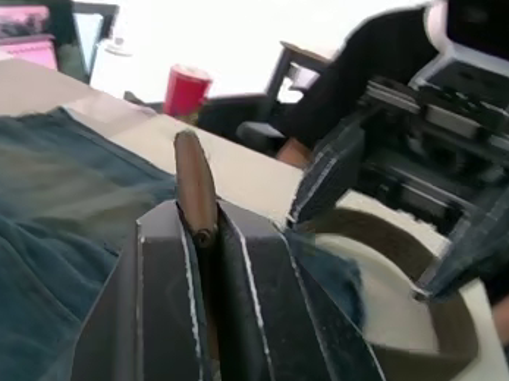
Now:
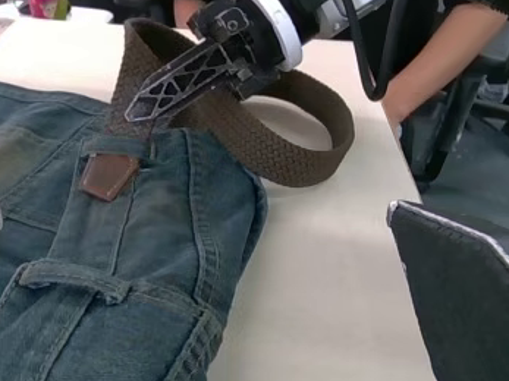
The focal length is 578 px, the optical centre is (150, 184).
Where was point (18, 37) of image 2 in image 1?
[159, 128]
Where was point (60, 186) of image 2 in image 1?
hidden
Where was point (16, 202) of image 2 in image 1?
hidden
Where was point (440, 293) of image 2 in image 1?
on the gripper
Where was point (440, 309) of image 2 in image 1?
on the gripper
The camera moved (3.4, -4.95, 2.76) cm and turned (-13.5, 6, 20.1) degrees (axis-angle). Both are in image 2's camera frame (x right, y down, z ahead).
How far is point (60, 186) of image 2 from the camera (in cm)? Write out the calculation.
In image 1: hidden, so can't triangulate
Depth: about 36.8 cm
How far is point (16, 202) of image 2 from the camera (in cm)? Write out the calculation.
In image 1: hidden, so can't triangulate
Depth: about 35.6 cm
